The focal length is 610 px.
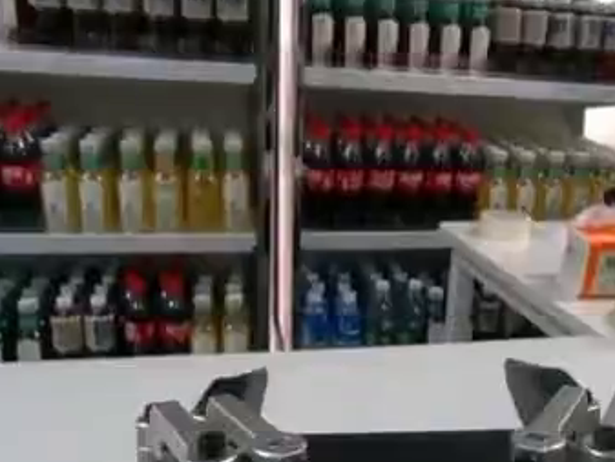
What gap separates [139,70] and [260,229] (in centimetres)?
39.4

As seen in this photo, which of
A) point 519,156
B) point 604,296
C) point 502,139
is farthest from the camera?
point 502,139

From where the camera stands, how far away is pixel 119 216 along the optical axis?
1.336 metres

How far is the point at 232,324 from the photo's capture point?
139.7 cm

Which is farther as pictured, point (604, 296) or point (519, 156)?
point (519, 156)

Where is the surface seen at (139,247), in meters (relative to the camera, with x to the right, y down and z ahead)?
(-0.345, 0.035, 1.309)

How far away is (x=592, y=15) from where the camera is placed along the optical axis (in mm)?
1384

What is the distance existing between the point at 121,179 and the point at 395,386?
92.2 cm

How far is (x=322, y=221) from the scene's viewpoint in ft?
4.582

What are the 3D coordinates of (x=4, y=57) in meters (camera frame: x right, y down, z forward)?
(-0.572, -0.329, 1.230)

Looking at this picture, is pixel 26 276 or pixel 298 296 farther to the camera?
pixel 26 276

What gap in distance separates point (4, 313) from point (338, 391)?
1043mm

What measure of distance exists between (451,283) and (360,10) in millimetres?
626

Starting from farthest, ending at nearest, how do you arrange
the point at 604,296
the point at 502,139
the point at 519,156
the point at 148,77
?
1. the point at 502,139
2. the point at 519,156
3. the point at 148,77
4. the point at 604,296

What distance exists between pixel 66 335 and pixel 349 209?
672mm

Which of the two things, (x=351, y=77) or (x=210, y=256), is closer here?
(x=351, y=77)

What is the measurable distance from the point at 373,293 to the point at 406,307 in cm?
9.4

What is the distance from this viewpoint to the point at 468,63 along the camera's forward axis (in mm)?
1383

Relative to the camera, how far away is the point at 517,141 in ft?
5.466

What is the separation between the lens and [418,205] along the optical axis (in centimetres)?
141.9

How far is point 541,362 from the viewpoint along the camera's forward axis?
61.1cm

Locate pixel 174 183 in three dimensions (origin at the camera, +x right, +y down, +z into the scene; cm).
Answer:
(-27.6, -9.9, 132.1)

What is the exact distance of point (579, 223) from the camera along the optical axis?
856 millimetres
